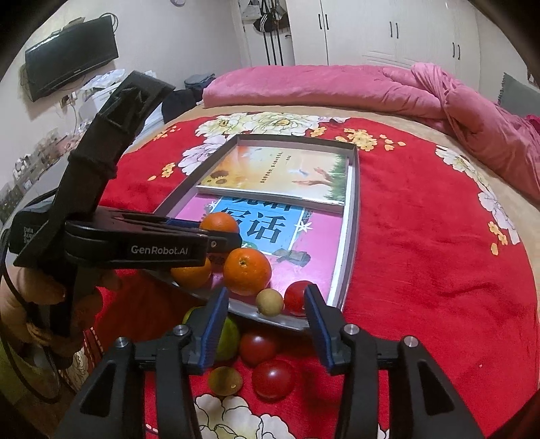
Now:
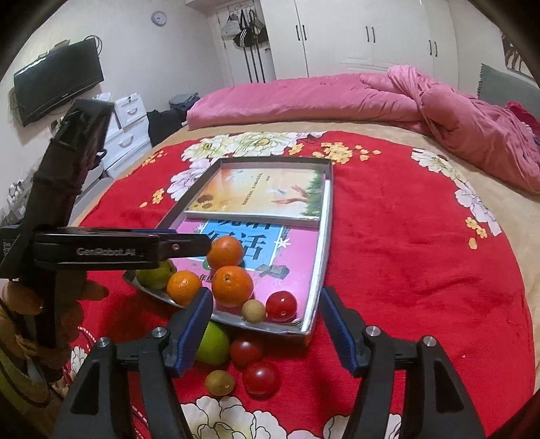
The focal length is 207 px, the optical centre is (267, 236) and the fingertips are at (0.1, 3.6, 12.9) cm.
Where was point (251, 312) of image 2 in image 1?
[268, 304]
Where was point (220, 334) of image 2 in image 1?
[231, 326]
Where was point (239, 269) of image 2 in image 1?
[256, 253]
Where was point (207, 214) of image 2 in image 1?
[221, 191]
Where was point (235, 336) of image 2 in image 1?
[247, 329]
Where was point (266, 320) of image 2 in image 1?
[283, 313]
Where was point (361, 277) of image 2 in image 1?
[389, 272]
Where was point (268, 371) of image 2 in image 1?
[281, 371]
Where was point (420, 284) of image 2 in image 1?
[445, 286]
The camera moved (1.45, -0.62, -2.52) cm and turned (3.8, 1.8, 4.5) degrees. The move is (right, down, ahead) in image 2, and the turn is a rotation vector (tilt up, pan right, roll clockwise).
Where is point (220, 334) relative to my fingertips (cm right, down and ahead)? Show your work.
In image 1: (231, 326)
Lens distortion: too large to triangulate
Estimated depth ≈ 16.1 cm
Right of the camera ≈ -4.0 cm
Down from the camera ≈ 8.4 cm
From the fingertips = (right, down, depth) − fingertips = (-4.0, 8.4, 16.1) − (0.1, 3.6, 12.9) = (-4.1, 4.8, 3.2) cm
If I closed now, would that point be between the fingertips? no
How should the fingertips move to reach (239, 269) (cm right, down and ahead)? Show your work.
In image 1: (256, 253)
Lens distortion: too large to triangulate
Estimated depth ≈ 19.2 cm
Right of the camera = (x − centre x) × depth ÷ focal length = (239 − 267) × 19.2 ÷ 207 = -2.6 cm
Down from the camera = (y − centre y) × depth ÷ focal length = (269 − 236) × 19.2 ÷ 207 = 3.1 cm
From the fingertips = (right, down, depth) − fingertips = (-2.6, 3.1, 19.2) − (0.1, 3.6, 12.9) = (-2.7, -0.5, 6.3) cm
If I closed now, would that point be between the fingertips? no
